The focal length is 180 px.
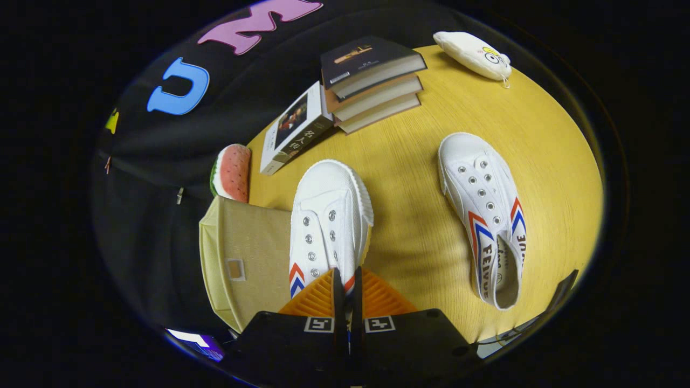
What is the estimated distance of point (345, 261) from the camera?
127 mm

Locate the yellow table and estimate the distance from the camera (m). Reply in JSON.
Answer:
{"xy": [420, 231], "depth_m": 0.224}

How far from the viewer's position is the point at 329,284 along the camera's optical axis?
0.381 feet

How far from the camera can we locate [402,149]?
268 millimetres

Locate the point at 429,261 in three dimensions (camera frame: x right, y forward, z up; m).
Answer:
(0.105, 0.206, -0.091)

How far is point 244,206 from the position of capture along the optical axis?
263 mm

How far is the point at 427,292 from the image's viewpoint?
19.3 cm

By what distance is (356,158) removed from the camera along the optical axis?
1.038 ft

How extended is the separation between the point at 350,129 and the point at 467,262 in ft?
1.078

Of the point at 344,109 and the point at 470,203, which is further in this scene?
the point at 344,109

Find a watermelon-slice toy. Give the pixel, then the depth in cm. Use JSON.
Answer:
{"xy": [233, 172], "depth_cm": 48.2}

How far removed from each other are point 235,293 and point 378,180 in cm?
30.3

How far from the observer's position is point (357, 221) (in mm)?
139

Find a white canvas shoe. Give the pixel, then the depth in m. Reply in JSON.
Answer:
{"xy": [329, 215], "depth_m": 0.153}

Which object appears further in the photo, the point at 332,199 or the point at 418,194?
the point at 418,194

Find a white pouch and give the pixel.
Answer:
[474,53]

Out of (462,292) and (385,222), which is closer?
(462,292)

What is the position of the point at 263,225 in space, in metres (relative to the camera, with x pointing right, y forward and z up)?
(-0.154, 0.286, -0.050)

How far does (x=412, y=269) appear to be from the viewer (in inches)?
8.49

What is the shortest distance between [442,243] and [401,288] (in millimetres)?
92

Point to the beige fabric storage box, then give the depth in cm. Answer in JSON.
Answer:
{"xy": [245, 258], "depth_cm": 22.8}

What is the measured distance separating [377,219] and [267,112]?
698mm
